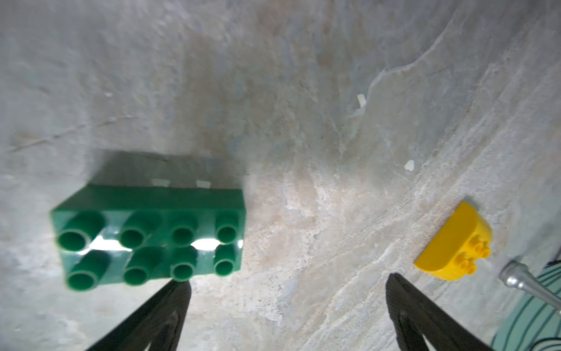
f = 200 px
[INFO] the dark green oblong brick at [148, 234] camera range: 7.2 centimetres
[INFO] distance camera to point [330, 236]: 13.1 centimetres
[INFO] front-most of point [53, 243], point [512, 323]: point [53, 243]
